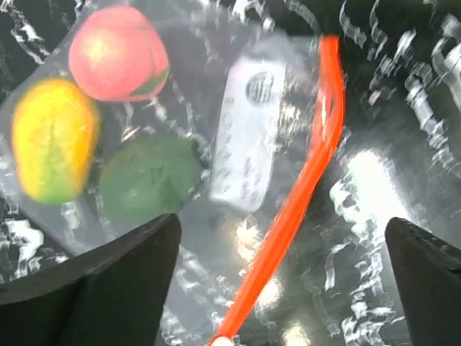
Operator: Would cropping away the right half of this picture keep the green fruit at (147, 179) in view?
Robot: yes
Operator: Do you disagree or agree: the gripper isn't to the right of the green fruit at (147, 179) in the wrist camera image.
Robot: disagree
